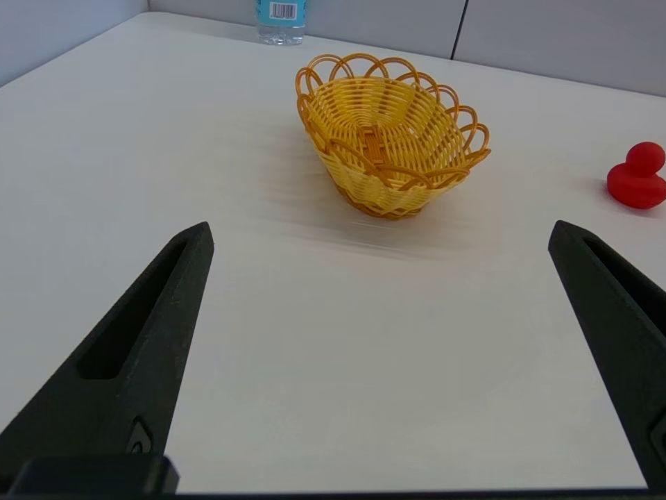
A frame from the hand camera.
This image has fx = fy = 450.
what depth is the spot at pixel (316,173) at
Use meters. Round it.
About 0.33m from the camera.
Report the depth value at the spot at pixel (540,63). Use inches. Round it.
Roughly 23in.
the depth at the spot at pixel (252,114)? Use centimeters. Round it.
Around 40cm.
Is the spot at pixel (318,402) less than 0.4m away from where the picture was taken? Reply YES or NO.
YES
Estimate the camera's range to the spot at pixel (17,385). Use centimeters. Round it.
Maybe 18cm.
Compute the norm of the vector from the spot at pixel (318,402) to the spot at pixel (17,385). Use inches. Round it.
My estimate is 5in.
